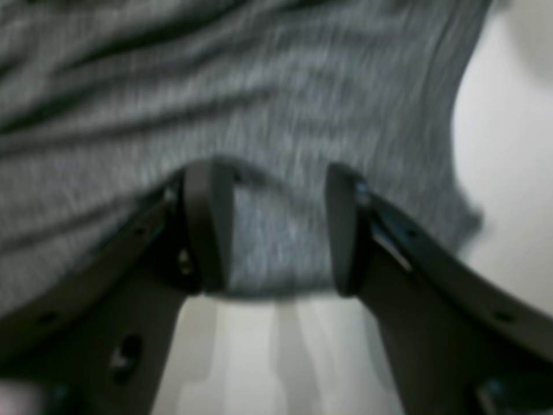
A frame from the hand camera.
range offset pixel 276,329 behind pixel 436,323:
9.7 cm.
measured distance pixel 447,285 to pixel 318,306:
10.4 cm.
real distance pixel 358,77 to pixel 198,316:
14.8 cm.
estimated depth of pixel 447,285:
6.0 cm.
